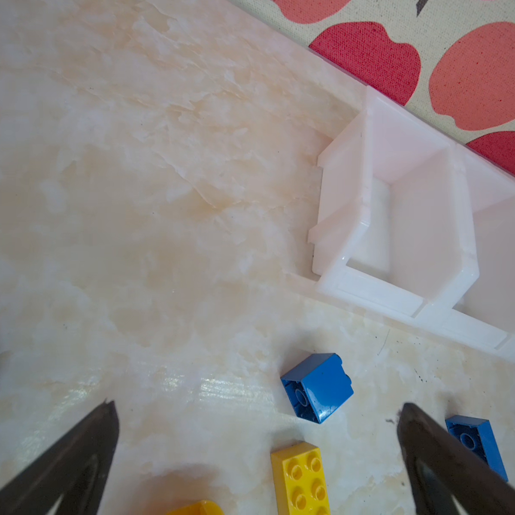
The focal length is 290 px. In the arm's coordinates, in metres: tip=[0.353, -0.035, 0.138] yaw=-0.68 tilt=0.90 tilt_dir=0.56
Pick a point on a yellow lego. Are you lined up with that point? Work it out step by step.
Yellow lego: at (295, 462)
Where the gripper would land if it went straight down: (185, 393)
Gap right in the picture ≈ 0.077 m
Gap up in the picture ≈ -0.043 m
Picture right, in the arm's axes = (cos(yaw), sin(yaw)) = (cos(-0.68), sin(-0.68)) = (0.778, -0.629)
Picture up, in the arm's axes = (-sin(yaw), cos(yaw)) = (0.629, 0.778)
Move = gap right · picture right + gap up · picture up = 0.077 · (0.778, -0.629) + (-0.043) · (0.629, 0.778) = (0.033, -0.082) m
New position = tip + move = (0.353, -0.035) + (0.033, -0.082) = (0.386, -0.117) m
Distance to move = √(0.033² + (-0.082)²) = 0.088 m
Lined up (within 0.02 m)? 0.088 ≥ 0.02, so no
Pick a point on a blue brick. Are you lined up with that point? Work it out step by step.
Blue brick: at (470, 430)
Where the gripper would land if it went straight down: (185, 393)
Gap right in the picture ≈ 0.268 m
Gap up in the picture ≈ -0.037 m
Picture right, in the arm's axes = (cos(yaw), sin(yaw)) = (cos(-0.68), sin(-0.68)) = (0.778, -0.629)
Picture up, in the arm's axes = (-sin(yaw), cos(yaw)) = (0.629, 0.778)
Move = gap right · picture right + gap up · picture up = 0.268 · (0.778, -0.629) + (-0.037) · (0.629, 0.778) = (0.185, -0.197) m
New position = tip + move = (0.353, -0.035) + (0.185, -0.197) = (0.538, -0.232) m
Distance to move = √(0.185² + (-0.197)²) = 0.270 m
Lined up (within 0.02 m)? 0.270 ≥ 0.02, so no
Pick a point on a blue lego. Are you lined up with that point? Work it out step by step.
Blue lego: at (318, 383)
Where the gripper would land if it went straight down: (185, 393)
Gap right in the picture ≈ 0.092 m
Gap up in the picture ≈ 0.005 m
Picture right, in the arm's axes = (cos(yaw), sin(yaw)) = (cos(-0.68), sin(-0.68)) = (0.778, -0.629)
Picture up, in the arm's axes = (-sin(yaw), cos(yaw)) = (0.629, 0.778)
Move = gap right · picture right + gap up · picture up = 0.092 · (0.778, -0.629) + 0.005 · (0.629, 0.778) = (0.075, -0.054) m
New position = tip + move = (0.353, -0.035) + (0.075, -0.054) = (0.428, -0.089) m
Distance to move = √(0.075² + (-0.054)²) = 0.092 m
Lined up (within 0.02 m)? 0.092 ≥ 0.02, so no
